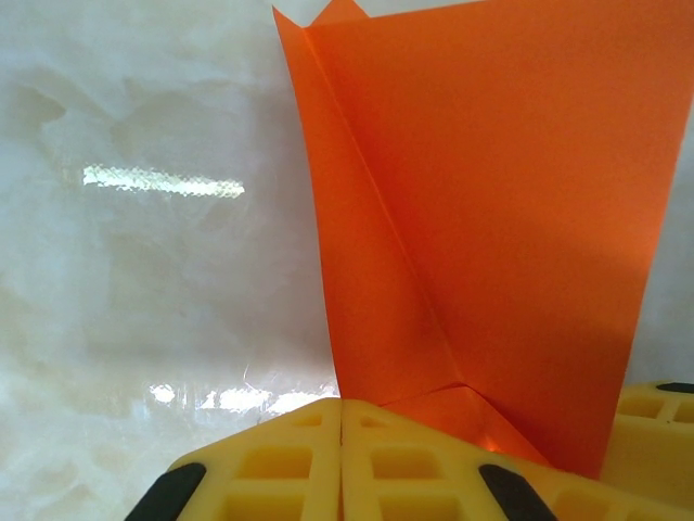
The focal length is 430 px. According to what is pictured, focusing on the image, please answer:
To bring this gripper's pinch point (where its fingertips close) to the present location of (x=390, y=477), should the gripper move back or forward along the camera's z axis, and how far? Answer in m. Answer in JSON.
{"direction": "back", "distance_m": 0.022}

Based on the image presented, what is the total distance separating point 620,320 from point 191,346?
106mm

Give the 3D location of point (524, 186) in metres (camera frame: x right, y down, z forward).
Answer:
(0.037, -0.016, 0.086)

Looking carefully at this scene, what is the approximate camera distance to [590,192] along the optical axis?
7.9 centimetres

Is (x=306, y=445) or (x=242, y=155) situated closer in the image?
(x=306, y=445)

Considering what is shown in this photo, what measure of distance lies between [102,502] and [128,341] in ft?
0.172

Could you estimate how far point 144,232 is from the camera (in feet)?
0.376

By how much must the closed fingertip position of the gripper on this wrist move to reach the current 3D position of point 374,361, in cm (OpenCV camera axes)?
(0.9, -0.7, 2.8)

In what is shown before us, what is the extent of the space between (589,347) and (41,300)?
0.138 metres

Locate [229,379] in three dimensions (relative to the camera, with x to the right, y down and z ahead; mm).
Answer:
(-32, 34, 125)

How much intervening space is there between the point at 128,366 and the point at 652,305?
161 millimetres

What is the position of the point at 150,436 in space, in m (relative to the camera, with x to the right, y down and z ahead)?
(-0.056, 0.051, 0.125)

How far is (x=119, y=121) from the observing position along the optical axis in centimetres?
10.9

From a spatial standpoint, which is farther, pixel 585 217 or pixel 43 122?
pixel 43 122

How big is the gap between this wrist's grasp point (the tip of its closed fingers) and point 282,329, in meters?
0.038

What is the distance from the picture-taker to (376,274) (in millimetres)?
120

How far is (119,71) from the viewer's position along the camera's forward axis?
0.350ft

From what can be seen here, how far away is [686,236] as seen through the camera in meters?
0.131

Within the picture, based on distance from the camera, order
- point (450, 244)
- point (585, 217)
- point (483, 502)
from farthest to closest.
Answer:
1. point (450, 244)
2. point (585, 217)
3. point (483, 502)

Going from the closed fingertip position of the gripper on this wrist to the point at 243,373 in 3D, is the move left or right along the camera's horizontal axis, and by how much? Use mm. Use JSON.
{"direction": "left", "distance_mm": 29}

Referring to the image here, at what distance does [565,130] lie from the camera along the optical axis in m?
0.077

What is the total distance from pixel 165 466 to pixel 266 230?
78 millimetres

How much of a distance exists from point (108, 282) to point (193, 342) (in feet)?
0.092

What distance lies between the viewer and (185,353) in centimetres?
12.2

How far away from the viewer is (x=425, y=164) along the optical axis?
10.1 centimetres

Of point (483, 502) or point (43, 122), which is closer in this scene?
point (483, 502)

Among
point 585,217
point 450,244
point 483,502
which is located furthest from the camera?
point 450,244
